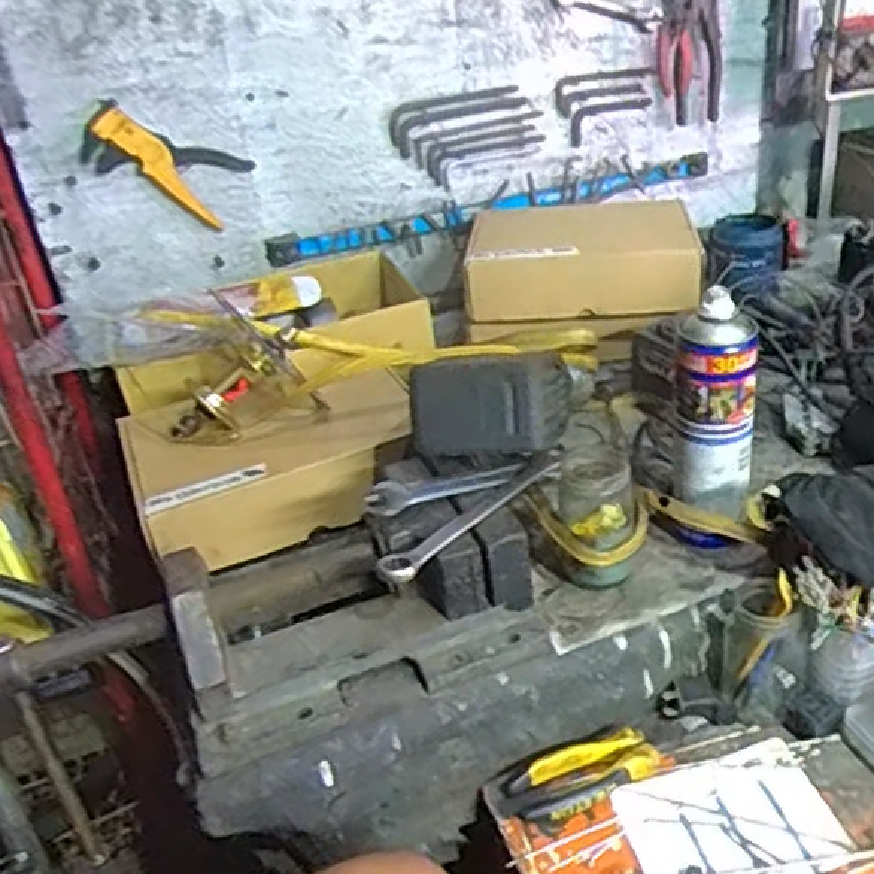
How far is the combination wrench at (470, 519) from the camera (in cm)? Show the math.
Edges: (381, 578), (560, 461)
Real span across the line of sight ≈ 16.2 cm
Apparent span = √((560 - 381)² + (578 - 461)²) = 214 px
Focal length ≈ 910 px
Distance from the camera = focal length × real span / apparent span = 910 × 16.2 / 214 = 68.9 cm
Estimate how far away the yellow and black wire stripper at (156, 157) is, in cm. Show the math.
Edges: (102, 101), (249, 173)
Real span across the line of sight ≈ 18.5 cm
Apparent span = √((249 - 102)² + (173 - 101)²) = 164 px
Distance from the camera = focal length × real span / apparent span = 910 × 18.5 / 164 = 102.7 cm
